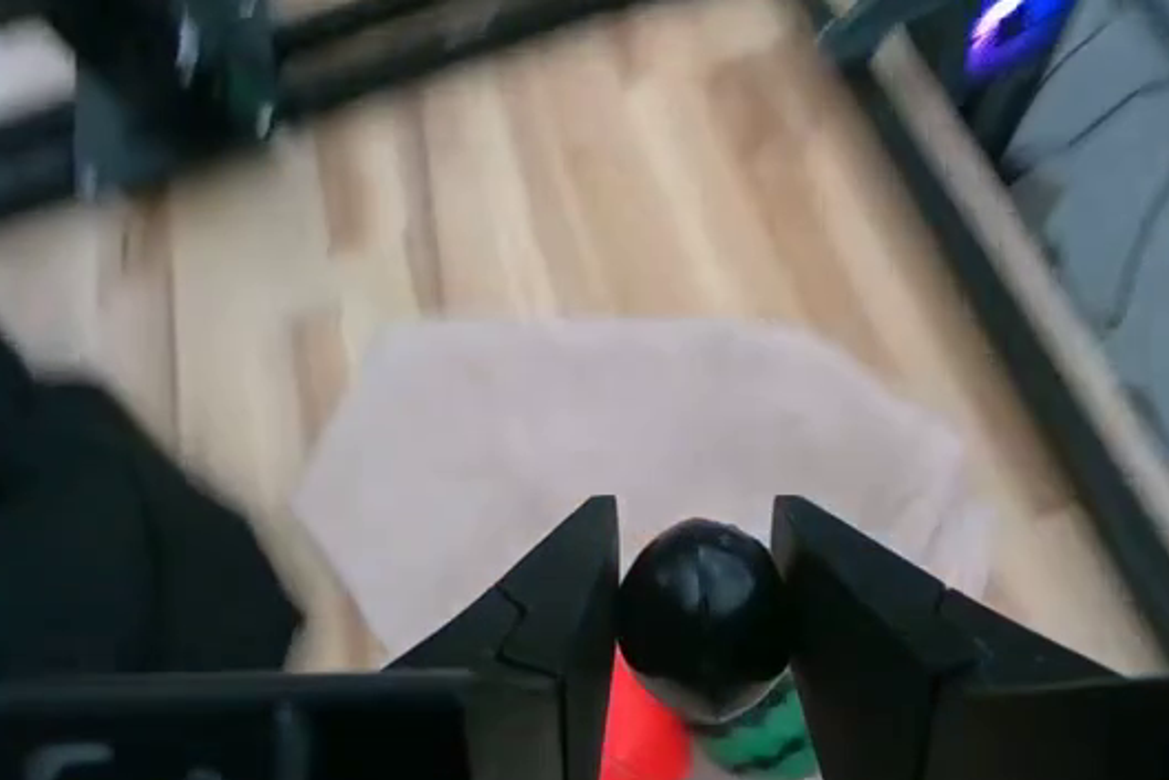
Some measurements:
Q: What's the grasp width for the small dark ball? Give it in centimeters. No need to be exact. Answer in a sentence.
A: To fit around the small dark ball, the fingers should spread 2 cm.
